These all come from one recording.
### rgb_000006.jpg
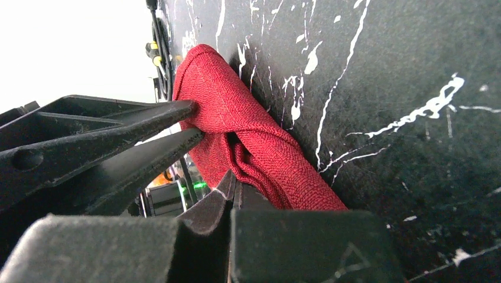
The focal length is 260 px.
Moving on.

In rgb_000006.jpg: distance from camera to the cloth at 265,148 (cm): 10.8
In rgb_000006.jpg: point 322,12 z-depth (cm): 8.2
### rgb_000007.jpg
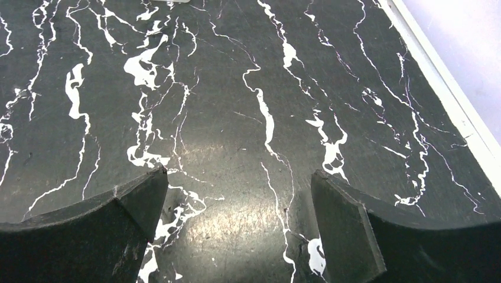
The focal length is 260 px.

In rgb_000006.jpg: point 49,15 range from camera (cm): 41.2
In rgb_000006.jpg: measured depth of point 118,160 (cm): 13.6
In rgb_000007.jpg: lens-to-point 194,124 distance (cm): 19.2
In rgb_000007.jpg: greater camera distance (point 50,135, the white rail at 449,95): white rail at 449,95
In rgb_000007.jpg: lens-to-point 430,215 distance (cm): 17.3
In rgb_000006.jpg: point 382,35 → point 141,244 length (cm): 7.0
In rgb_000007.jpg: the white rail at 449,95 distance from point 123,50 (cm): 28.0
